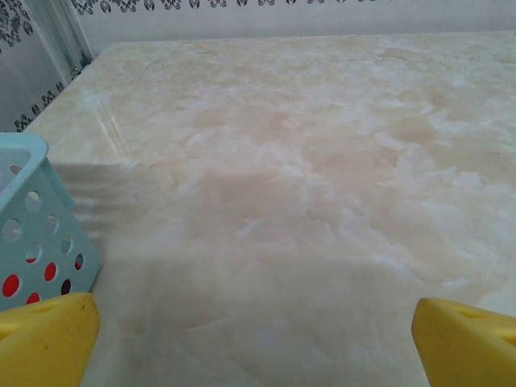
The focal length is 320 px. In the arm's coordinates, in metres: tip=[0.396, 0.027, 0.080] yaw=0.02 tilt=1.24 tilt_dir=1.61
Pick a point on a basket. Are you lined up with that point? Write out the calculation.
Basket: pixel (49, 258)
Spot straight below the gripper: (261, 378)
Error right in the image: about -0.093 m
Error up in the image: about 0.037 m
Image right, in the arm's axes = (cos(yaw), sin(yaw)) = (cos(0.02), sin(0.02)) = (1.000, 0.020)
Image up, in the arm's axes = (-sin(yaw), cos(yaw)) = (-0.020, 1.000)
Move = error right * image right + error up * image up = -0.093 * (1.000, 0.020) + 0.037 * (-0.020, 1.000) = (-0.094, 0.035) m
Target = tip + move = (0.396, 0.027) + (-0.094, 0.035) = (0.302, 0.062) m
Length of the move = sqrt((-0.094)^2 + 0.035^2) = 0.100 m
Lined up (within 0.02 m)? 0.100 >= 0.02, so no
